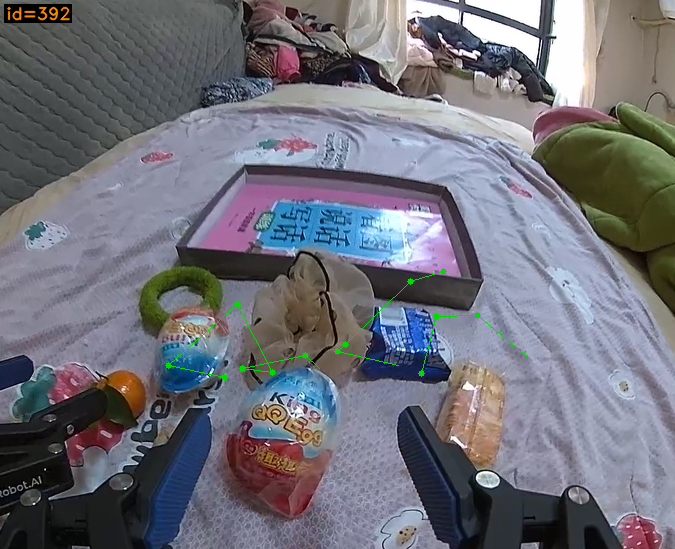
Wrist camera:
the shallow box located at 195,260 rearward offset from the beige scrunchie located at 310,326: 3.1 inches
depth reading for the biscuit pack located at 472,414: 7.2 inches
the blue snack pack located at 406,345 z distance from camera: 9.0 inches
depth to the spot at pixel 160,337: 7.9 inches
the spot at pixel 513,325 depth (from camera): 11.5 inches
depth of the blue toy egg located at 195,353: 7.7 inches
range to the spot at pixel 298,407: 5.8 inches
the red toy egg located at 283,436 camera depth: 5.4 inches
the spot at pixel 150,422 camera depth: 7.2 inches
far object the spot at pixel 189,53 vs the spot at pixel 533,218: the spot at pixel 189,53
